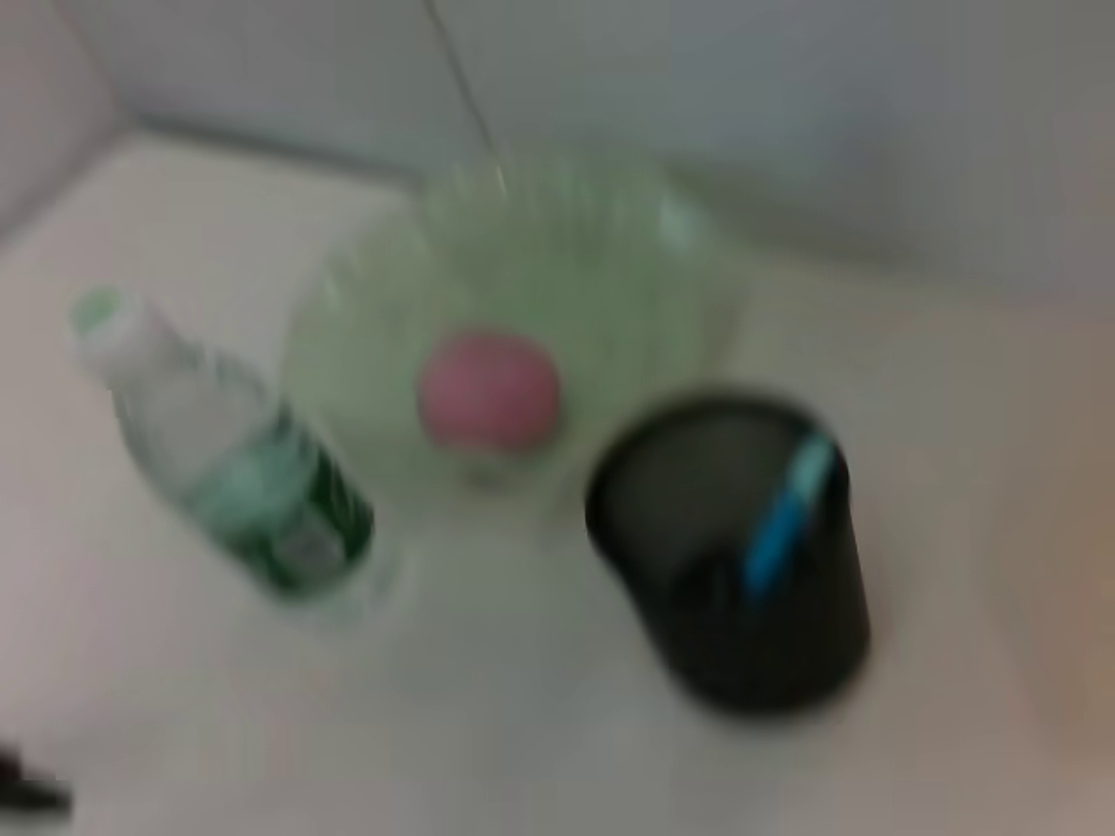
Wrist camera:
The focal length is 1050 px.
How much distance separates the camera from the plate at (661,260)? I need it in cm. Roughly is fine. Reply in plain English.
The plate at (661,260) has a depth from the camera of 51 cm.
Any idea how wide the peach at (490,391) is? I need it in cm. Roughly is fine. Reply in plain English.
The physical width of the peach at (490,391) comes out to 6 cm.
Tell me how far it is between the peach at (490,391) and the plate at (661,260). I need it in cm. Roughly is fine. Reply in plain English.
Straight-line distance, the peach at (490,391) to the plate at (661,260): 11 cm.
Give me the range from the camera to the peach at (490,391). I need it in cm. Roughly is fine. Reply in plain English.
Looking through the camera, the peach at (490,391) is about 46 cm away.
